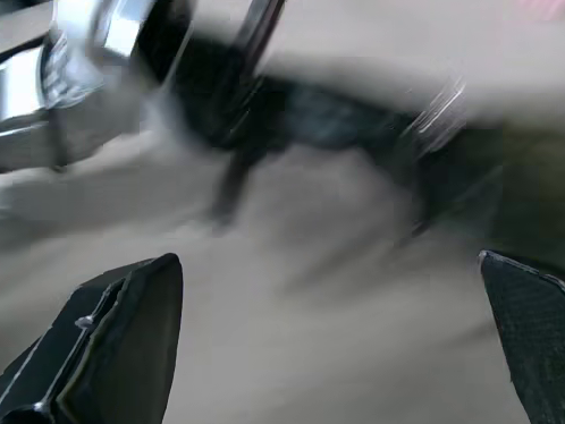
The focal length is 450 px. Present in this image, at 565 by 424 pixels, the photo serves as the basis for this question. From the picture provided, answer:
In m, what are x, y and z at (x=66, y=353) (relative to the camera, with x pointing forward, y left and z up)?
(0.060, 0.029, -0.019)

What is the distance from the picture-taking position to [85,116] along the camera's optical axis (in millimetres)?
265

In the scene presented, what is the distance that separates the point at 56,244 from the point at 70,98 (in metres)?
0.11

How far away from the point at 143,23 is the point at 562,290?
130mm

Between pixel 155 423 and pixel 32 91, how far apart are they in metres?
0.24

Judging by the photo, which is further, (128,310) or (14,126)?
(14,126)

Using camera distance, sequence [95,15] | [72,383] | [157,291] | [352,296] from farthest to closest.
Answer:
[352,296] → [95,15] → [157,291] → [72,383]

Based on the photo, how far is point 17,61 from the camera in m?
0.27

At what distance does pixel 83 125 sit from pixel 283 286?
0.509 ft

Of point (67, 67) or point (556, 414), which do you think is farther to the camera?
point (67, 67)

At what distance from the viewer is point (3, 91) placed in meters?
0.27

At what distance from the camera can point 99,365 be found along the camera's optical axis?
0.06m

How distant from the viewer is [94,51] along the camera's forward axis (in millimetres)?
146

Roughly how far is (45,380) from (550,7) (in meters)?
0.43

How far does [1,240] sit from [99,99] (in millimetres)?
149

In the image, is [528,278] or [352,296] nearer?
[528,278]

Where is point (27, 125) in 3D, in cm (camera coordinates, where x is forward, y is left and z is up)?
(26.6, 15.3, 5.2)

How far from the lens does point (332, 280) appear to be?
0.794ft

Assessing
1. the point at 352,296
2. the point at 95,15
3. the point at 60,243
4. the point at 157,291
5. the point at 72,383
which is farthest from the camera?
the point at 60,243

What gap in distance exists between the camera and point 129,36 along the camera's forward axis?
0.14 m

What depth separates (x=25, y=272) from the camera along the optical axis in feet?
0.99

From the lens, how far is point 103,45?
0.469ft

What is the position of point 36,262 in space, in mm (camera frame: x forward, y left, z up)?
(305, 169, -35)
